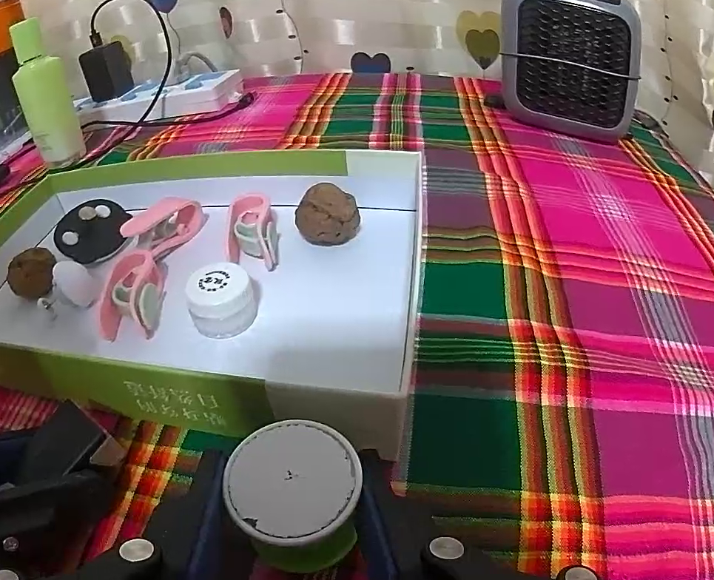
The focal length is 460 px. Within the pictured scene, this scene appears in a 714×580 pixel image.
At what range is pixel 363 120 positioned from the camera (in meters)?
0.36

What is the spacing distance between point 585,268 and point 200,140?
0.30m

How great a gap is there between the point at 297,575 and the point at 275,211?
185 millimetres

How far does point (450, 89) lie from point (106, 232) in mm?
360

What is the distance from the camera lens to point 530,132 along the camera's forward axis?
1.131ft

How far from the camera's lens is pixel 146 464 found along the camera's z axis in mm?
134

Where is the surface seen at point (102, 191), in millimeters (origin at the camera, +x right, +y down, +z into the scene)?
(-160, -68, 256)

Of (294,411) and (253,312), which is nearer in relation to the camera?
(294,411)

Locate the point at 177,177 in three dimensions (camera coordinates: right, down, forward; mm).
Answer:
(-101, -68, 245)

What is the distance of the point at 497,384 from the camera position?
0.16 meters

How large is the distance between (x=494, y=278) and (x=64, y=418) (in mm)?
182

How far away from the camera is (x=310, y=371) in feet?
0.54

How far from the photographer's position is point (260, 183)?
0.789 ft

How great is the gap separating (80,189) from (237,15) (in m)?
0.35

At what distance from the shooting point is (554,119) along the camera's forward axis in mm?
336

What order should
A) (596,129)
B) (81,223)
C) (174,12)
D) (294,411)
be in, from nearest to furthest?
(294,411) → (81,223) → (596,129) → (174,12)

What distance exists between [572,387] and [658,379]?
0.04 metres

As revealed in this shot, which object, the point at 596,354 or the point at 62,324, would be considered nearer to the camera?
the point at 596,354

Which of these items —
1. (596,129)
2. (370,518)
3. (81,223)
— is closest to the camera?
(370,518)

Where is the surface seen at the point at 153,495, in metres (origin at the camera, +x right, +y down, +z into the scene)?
(-0.065, 0.066, 0.126)

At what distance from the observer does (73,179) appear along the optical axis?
25.2 cm

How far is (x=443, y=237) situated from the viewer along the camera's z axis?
227mm

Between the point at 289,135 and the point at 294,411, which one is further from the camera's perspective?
the point at 289,135
